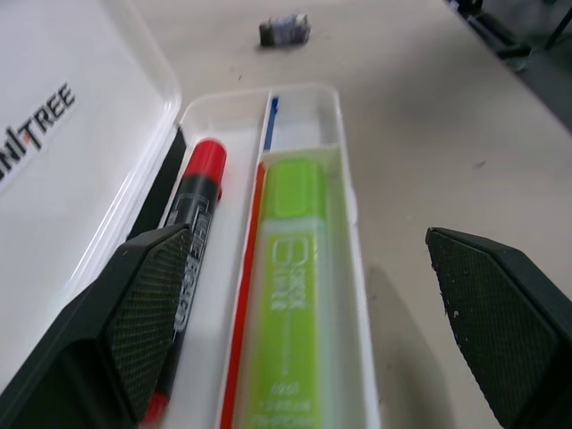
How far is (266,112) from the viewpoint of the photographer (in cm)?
20.0

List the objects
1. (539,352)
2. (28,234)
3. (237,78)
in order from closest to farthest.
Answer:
(539,352)
(28,234)
(237,78)

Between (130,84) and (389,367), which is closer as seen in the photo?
(389,367)

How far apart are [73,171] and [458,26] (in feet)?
0.954

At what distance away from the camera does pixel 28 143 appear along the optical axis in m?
0.110

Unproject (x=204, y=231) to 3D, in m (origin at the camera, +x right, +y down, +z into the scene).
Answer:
(-0.033, 0.006, 0.143)

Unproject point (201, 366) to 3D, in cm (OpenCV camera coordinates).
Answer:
(-2.8, 5.1, 11.8)

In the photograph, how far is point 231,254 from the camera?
151 mm

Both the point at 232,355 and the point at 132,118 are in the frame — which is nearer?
the point at 232,355

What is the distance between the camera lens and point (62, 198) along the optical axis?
0.392ft

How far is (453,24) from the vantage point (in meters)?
0.277

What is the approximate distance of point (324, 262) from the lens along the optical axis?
0.404ft

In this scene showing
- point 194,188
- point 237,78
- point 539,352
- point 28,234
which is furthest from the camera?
point 237,78

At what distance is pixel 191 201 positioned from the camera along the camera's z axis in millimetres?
146

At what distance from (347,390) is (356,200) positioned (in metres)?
0.085

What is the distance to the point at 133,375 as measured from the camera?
0.066 m

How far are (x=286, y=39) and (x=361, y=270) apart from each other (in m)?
0.229

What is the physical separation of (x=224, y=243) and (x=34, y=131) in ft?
0.259

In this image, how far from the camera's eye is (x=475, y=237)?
8.8cm

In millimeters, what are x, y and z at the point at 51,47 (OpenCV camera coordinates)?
(-82, -59, 123)

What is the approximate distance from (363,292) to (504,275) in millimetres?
54

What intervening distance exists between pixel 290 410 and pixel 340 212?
7.8 centimetres

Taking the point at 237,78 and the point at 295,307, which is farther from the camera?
the point at 237,78
